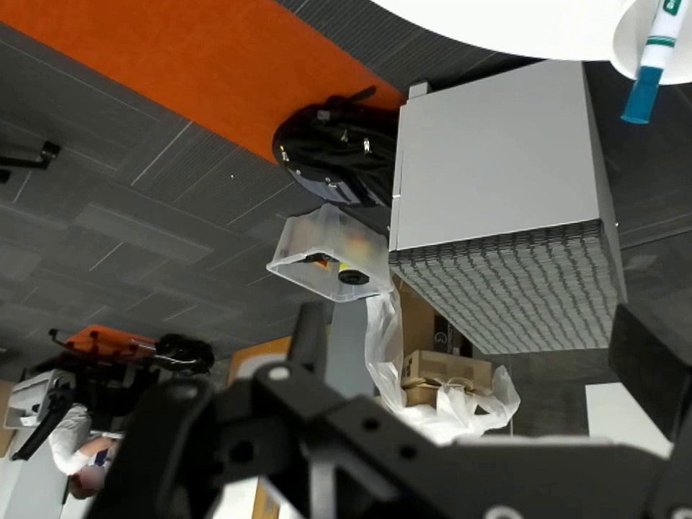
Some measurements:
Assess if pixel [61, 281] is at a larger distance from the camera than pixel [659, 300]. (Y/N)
Y
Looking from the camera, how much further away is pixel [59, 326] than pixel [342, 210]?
Looks like 242 cm.
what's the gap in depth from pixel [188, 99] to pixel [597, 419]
Roughly 210 cm.
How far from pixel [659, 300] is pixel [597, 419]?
Around 146 cm.
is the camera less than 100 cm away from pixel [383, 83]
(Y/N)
N
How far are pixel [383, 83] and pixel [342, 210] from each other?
Approximately 75 cm.
